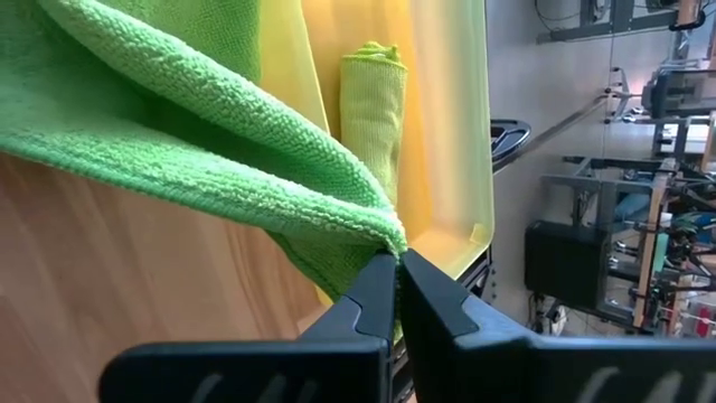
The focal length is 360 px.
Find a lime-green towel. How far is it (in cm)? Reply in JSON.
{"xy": [374, 73], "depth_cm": 24.5}
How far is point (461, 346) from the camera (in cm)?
5.7
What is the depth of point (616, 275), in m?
3.083
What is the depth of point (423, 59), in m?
0.316
